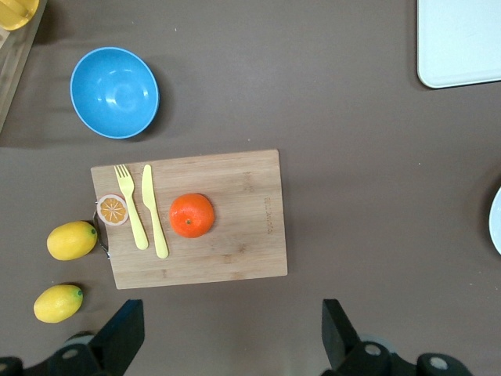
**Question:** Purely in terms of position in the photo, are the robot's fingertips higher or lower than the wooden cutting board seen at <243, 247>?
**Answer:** In the photo, the robot's fingertips appear lower than the wooden cutting board seen at <243, 247>.

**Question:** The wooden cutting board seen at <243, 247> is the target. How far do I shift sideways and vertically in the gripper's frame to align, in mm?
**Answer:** Shift 9 millimetres left and 75 millimetres down.

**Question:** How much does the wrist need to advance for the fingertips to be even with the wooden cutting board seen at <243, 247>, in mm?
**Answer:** It's 391 millimetres.

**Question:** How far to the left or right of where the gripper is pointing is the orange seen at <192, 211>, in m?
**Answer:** 0.089 metres left, approximately.

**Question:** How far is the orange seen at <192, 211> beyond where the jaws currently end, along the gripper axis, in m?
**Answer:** 0.327 metres in the pointing direction.

